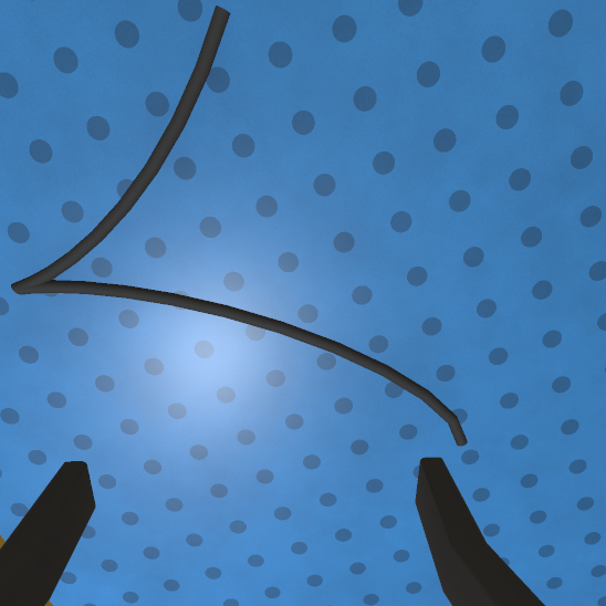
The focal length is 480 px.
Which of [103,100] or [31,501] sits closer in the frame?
[103,100]

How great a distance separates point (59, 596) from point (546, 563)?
288 millimetres

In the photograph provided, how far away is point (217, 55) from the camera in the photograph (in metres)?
0.190

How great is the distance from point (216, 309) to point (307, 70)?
0.108m

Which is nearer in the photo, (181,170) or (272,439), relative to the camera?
(181,170)

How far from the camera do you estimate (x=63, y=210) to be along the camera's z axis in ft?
0.687

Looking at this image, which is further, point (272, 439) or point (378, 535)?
point (378, 535)

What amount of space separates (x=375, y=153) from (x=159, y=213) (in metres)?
0.096

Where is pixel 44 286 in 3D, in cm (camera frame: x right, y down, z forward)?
(-11.5, -0.7, 21.5)

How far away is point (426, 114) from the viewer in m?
0.198

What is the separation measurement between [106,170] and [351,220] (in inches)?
4.18

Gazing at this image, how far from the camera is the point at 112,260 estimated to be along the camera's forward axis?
217 millimetres

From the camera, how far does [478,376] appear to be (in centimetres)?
23.9

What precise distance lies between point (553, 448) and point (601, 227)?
0.386 feet

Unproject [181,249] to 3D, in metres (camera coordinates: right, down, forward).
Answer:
(-0.054, -0.024, 0.216)

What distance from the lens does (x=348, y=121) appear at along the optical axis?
0.198 metres

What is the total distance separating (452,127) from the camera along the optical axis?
200 millimetres

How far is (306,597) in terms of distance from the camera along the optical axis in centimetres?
28.8

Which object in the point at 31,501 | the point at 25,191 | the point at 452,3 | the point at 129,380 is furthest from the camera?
the point at 31,501

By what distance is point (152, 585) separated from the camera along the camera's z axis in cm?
28.3

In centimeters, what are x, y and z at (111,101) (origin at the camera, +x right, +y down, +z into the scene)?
(-7.7, -8.1, 19.5)

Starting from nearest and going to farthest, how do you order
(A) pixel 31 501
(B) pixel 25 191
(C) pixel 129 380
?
(B) pixel 25 191 < (C) pixel 129 380 < (A) pixel 31 501

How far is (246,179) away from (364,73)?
0.210 ft
